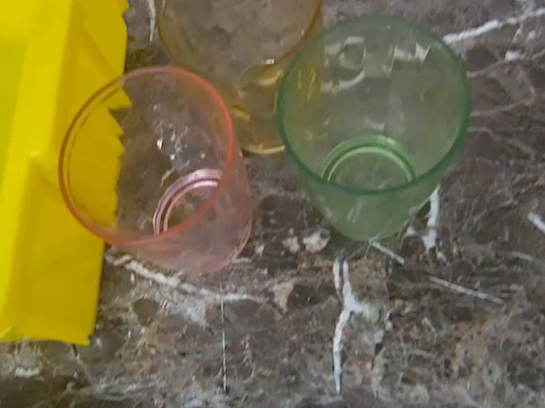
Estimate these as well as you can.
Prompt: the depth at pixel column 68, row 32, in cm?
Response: 24.5

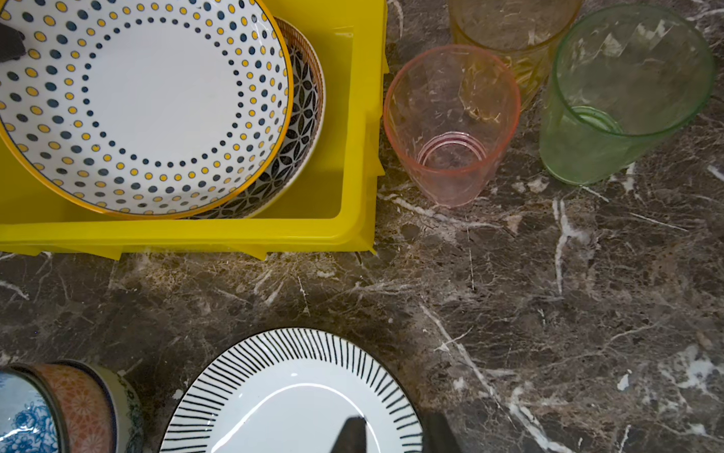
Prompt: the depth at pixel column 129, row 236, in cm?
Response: 23.7

